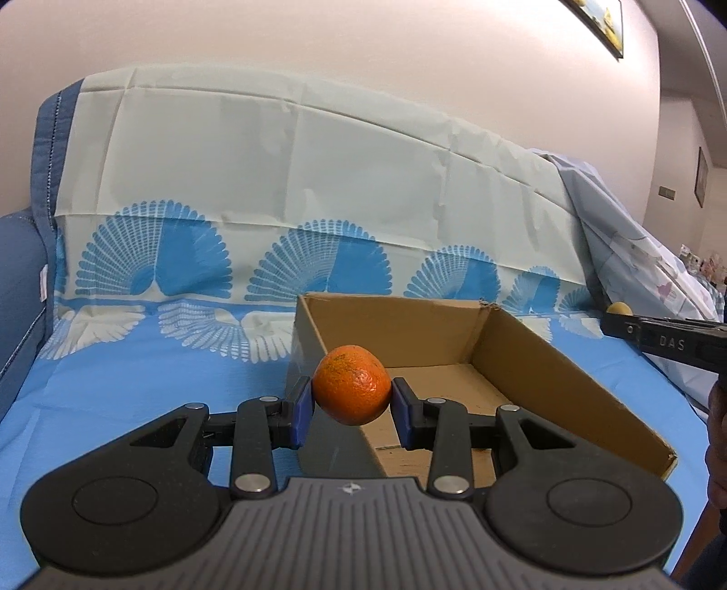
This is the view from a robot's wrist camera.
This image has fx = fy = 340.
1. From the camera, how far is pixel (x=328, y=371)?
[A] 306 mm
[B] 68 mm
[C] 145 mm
[C] 145 mm
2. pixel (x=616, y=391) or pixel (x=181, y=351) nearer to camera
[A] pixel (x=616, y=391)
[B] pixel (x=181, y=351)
[B] pixel (x=181, y=351)
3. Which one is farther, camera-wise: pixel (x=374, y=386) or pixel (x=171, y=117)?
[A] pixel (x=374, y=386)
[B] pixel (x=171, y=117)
[B] pixel (x=171, y=117)
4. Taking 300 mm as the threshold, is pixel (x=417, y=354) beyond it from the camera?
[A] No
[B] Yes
[B] Yes
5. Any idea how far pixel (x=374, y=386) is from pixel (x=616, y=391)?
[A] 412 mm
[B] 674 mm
[B] 674 mm
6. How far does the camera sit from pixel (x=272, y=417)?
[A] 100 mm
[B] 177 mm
[A] 100 mm
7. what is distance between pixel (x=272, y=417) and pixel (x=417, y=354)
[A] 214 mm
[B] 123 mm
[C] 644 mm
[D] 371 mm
[D] 371 mm
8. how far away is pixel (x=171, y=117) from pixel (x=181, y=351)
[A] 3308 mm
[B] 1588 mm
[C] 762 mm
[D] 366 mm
[D] 366 mm
